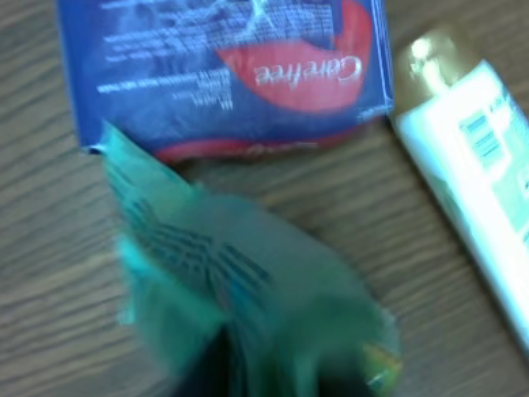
Query: the move, not forward, that aims the claw at the packet seen at (226, 31)? In m, please.
Result: left by 0.017, up by 0.055
Query: how far do I still have to push forward to be even with the packet seen at (226, 31)
In m, please. Just the number.
Result: 0.097
